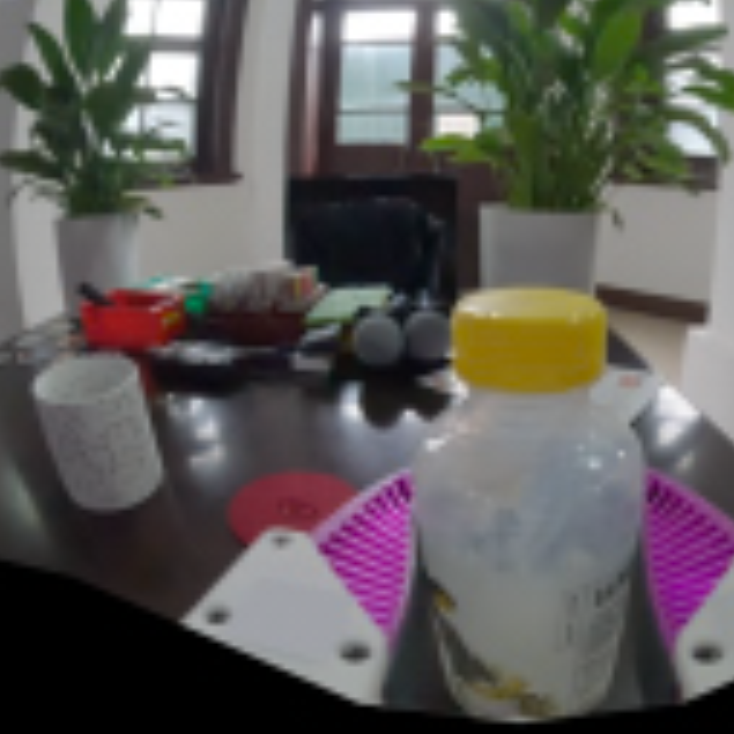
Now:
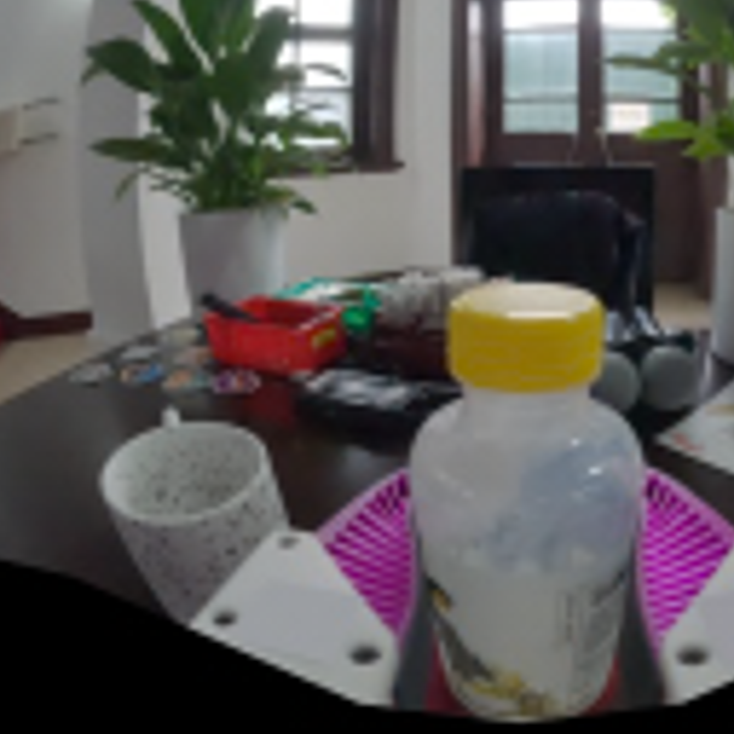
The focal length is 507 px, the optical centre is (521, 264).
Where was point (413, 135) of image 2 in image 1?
[251, 147]
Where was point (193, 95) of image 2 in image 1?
[70, 113]
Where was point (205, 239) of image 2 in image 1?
[76, 243]
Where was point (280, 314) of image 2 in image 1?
[137, 302]
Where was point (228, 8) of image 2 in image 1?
[103, 34]
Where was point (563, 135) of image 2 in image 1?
[392, 147]
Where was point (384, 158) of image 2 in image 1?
[223, 170]
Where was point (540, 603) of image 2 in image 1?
moved
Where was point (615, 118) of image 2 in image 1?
[442, 129]
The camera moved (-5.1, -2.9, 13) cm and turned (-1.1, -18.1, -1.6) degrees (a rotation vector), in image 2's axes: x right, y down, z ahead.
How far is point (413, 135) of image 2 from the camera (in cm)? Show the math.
Same point in image 1: (251, 147)
Lens distortion: too large to triangulate
Depth by eye: about 325.7 cm
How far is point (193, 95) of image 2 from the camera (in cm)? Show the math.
Same point in image 1: (70, 113)
Lens distortion: too large to triangulate
Depth by eye: about 47.3 cm
